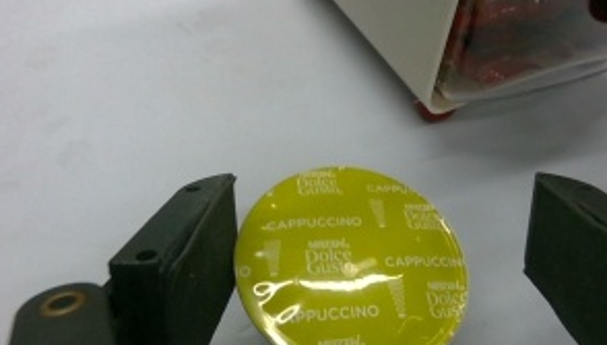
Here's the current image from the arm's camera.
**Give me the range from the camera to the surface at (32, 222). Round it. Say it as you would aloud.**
Fifteen centimetres

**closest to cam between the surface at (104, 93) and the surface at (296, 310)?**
The surface at (296, 310)

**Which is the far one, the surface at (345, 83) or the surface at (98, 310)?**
The surface at (345, 83)

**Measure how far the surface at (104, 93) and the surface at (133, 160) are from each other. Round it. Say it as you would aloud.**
Four centimetres

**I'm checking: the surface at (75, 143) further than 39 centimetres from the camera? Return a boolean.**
False

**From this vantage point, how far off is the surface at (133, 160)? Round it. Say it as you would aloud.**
Seventeen centimetres

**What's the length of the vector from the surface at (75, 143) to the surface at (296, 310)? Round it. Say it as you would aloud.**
Twelve centimetres

